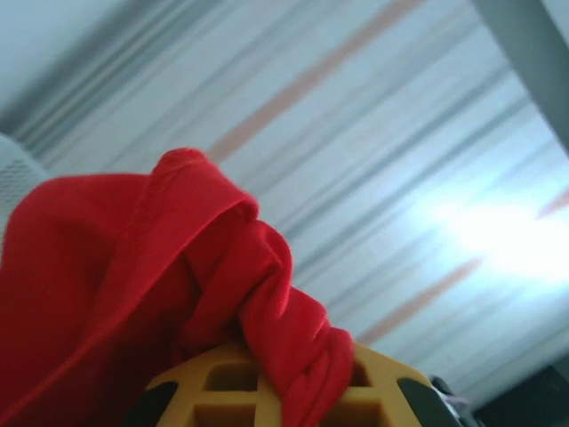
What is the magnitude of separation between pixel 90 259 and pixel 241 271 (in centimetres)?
3.7

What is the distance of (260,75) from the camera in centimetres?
67.8

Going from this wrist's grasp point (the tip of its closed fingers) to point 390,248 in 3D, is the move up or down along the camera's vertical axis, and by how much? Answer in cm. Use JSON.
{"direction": "down", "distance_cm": 4.6}

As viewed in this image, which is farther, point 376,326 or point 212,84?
point 376,326

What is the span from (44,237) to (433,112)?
745 mm

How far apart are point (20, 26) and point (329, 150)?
0.554 metres

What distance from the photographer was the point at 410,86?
68.8 centimetres

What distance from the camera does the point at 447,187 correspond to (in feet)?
2.371

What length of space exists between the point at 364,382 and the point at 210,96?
2.258ft

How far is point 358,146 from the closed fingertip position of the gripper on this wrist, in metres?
0.655

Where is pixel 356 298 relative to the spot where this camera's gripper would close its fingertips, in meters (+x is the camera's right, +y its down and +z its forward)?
(0.165, 0.158, 0.669)

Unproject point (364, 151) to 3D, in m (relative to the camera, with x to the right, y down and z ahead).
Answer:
(0.172, -0.122, 0.709)

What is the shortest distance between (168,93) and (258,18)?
0.227 meters

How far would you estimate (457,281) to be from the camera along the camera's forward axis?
757 mm

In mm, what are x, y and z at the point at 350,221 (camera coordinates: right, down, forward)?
(148, 23, 734)

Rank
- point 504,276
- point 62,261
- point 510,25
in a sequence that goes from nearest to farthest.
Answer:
1. point 62,261
2. point 510,25
3. point 504,276

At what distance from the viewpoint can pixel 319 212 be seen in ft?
2.393

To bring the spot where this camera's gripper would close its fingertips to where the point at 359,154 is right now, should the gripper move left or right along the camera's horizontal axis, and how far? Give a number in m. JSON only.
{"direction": "right", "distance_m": 0.160}

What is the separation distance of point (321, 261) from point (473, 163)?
0.377 metres

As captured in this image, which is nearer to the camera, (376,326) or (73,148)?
(73,148)

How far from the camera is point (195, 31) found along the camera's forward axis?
2.165 ft

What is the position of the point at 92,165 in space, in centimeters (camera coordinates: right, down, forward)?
(-38.5, -9.3, 70.4)

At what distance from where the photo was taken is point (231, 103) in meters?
0.688

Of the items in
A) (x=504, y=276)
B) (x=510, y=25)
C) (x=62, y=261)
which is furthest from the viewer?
(x=504, y=276)

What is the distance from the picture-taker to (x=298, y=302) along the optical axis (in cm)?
7.4

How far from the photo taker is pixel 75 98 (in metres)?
0.664

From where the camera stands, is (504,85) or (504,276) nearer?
(504,85)
